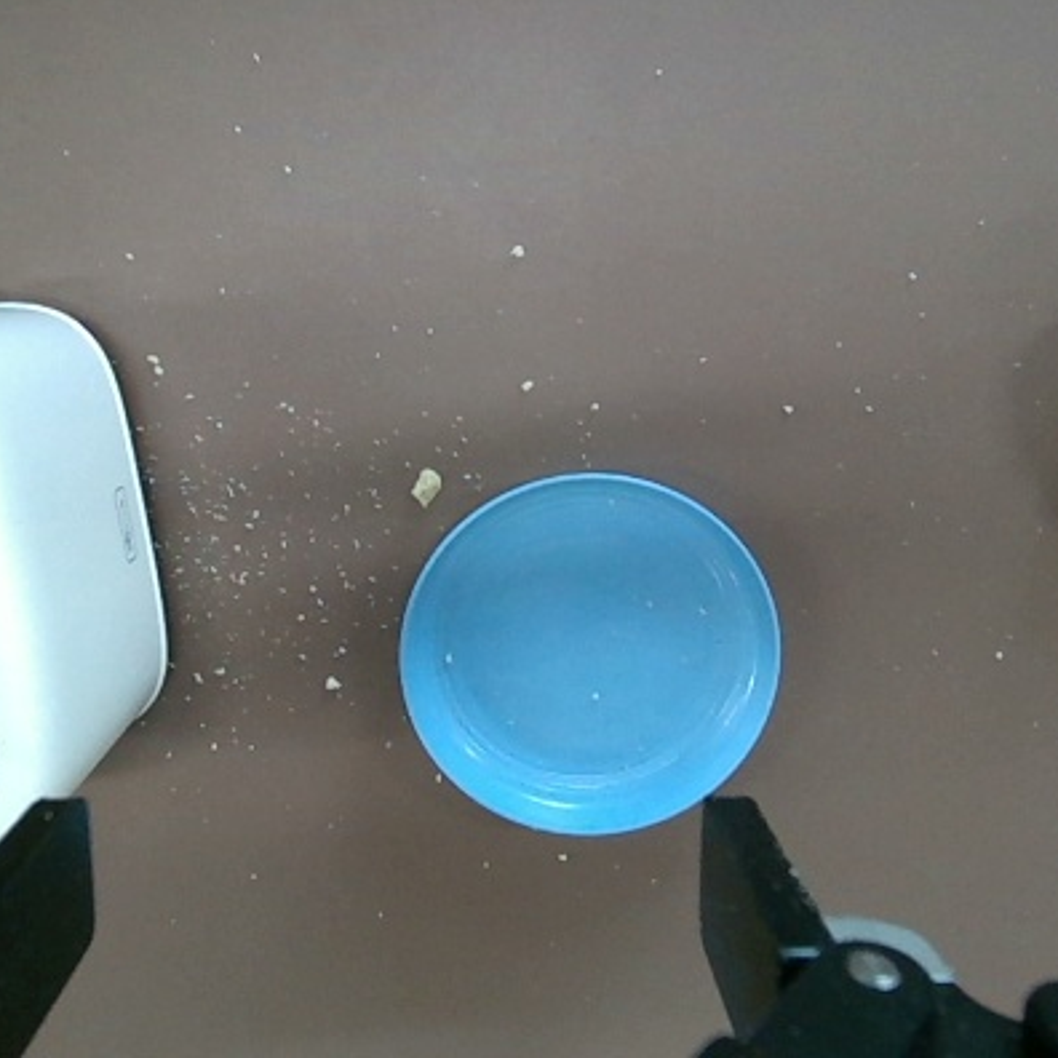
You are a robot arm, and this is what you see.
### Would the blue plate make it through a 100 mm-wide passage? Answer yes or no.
No

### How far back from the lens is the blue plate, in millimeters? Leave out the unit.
555

